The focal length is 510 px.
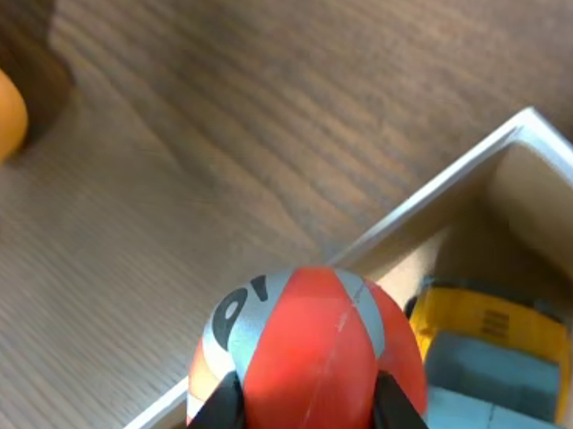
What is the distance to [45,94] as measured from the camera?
0.958 feet

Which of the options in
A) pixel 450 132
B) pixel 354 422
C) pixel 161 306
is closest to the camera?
pixel 354 422

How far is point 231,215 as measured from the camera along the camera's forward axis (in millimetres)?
251

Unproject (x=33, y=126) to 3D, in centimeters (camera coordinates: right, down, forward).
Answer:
(-14.2, -5.0, 29.1)

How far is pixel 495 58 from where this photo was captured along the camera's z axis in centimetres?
23.1

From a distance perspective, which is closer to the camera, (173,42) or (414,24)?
(414,24)

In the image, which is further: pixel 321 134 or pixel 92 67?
pixel 92 67

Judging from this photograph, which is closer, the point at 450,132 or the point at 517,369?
the point at 517,369

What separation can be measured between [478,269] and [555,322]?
1.61 inches

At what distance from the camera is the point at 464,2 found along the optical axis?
0.786ft

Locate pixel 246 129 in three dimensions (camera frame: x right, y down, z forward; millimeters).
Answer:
(-20, -43, 257)

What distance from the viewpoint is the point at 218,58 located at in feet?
0.879

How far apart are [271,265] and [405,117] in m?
0.094

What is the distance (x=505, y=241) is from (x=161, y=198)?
0.167 meters

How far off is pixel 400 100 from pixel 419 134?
19 millimetres

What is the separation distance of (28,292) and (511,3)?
0.283 m

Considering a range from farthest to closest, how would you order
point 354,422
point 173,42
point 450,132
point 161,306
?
point 173,42, point 161,306, point 450,132, point 354,422

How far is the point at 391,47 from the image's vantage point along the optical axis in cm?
24.5

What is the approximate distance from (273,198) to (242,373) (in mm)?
166

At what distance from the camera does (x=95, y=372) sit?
0.255 m

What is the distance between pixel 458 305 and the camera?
18.3cm

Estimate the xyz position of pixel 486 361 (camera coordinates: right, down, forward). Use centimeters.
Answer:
(6.7, 4.9, 16.4)

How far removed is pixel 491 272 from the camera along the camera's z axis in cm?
21.5
